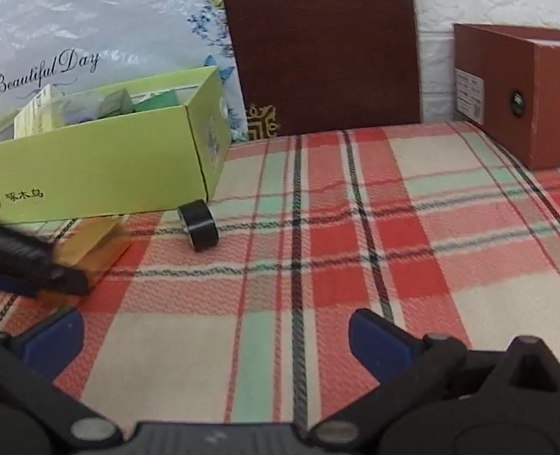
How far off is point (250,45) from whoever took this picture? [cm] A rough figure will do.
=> ~42 cm
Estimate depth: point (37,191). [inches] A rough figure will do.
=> ~13 in
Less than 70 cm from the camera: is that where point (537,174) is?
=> Yes
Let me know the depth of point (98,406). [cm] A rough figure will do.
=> ~18 cm
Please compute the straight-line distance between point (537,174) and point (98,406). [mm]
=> ~374 mm
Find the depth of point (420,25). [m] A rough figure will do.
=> ~0.43 m
